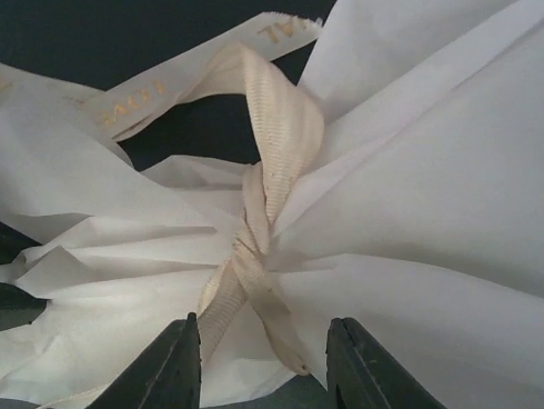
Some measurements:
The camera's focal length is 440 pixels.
depth of the point at 263,90 ... 119 mm
camera-to-ribbon knot at pixel 272,201 distance ... 129 mm
depth reading for the point at 189,177 ... 153 mm
which nearer the point at 515,329 or the point at 459,219 ... the point at 515,329
the point at 515,329 ↔ the ribbon knot at pixel 272,201 distance ... 82 mm
the point at 109,370 depth estimate ... 144 mm
